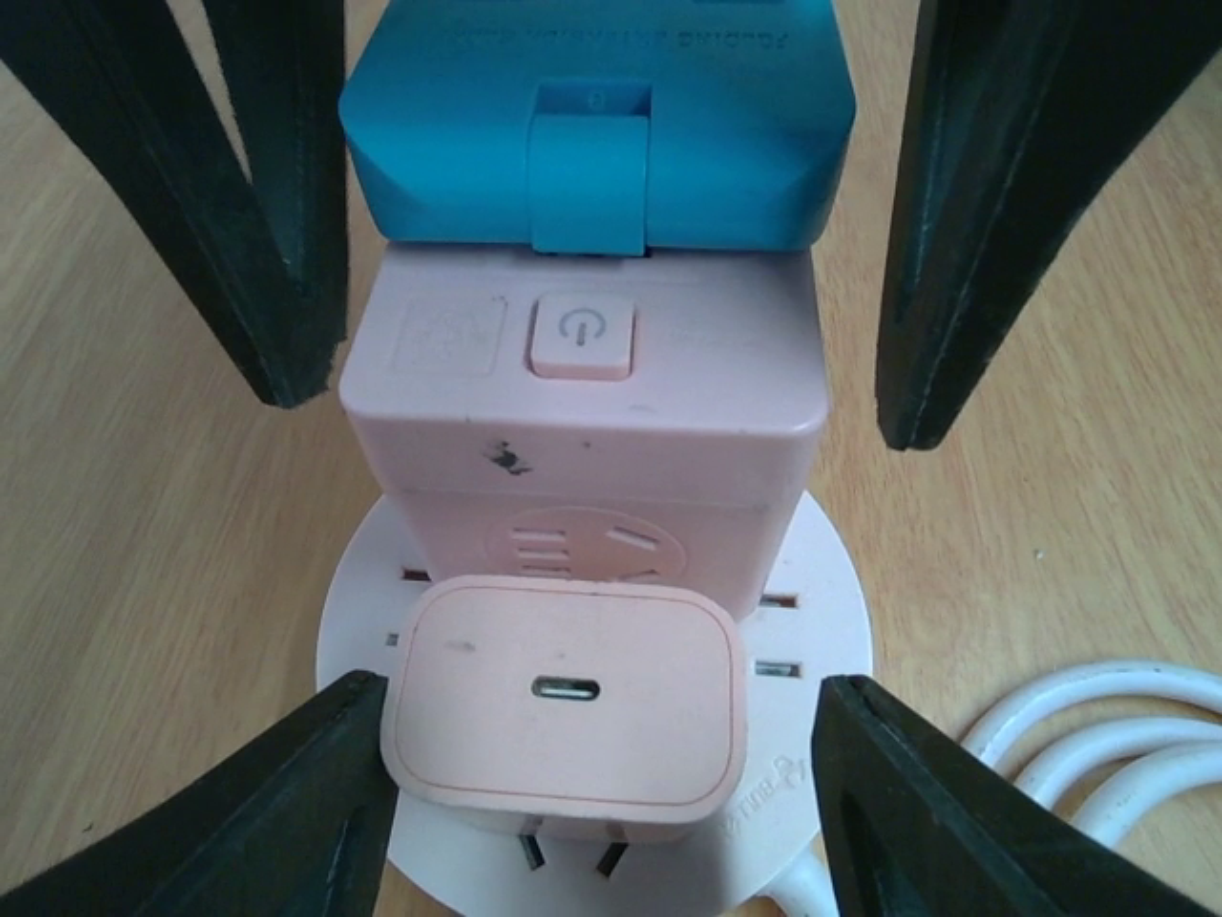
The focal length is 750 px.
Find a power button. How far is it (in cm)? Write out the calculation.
Pixel: (583, 329)
Edges: (533, 336), (632, 336)
Span in the image = 632 - 533 = 99 px
True span ≈ 1.2 cm
Distance from the camera = focal length × true span / span in the image = 750 × 1.2 / 99 = 9.1 cm
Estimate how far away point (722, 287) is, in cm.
9.6
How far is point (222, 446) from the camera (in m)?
0.191
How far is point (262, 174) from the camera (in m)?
0.097
